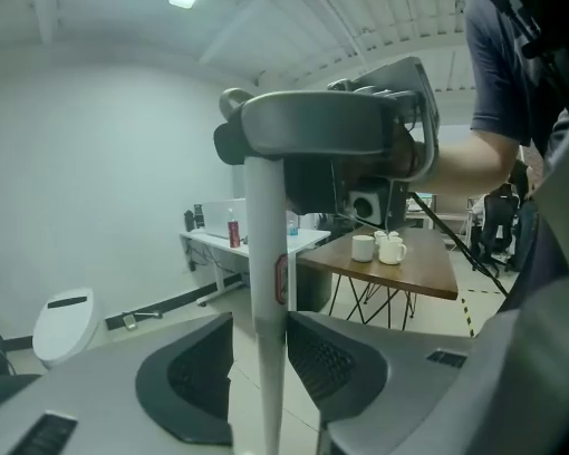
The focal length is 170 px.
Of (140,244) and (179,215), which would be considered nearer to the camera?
(140,244)

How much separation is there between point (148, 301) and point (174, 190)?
1.079 meters

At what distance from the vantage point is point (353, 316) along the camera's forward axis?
1345mm

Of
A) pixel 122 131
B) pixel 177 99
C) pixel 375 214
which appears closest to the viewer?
pixel 375 214

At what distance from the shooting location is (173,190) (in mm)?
1303

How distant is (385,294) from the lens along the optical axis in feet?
5.277

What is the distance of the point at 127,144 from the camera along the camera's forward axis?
939mm

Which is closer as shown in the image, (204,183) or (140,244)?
(140,244)

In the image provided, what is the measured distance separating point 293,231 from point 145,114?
1.641 metres

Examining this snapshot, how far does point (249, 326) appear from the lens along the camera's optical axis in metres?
1.245

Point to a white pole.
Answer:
(264, 224)

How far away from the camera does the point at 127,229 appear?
3.339 ft

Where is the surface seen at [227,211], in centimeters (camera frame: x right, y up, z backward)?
(-35.1, 10.1, -98.4)

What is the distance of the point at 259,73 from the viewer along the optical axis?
6.430 ft

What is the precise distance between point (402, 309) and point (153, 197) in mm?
2425

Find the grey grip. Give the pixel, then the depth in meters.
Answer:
(319, 124), 0.086 meters

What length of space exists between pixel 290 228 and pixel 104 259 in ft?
4.822

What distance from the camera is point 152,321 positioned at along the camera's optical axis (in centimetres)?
111.5

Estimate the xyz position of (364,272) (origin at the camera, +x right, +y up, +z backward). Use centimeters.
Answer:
(28.6, -15.9, -57.2)
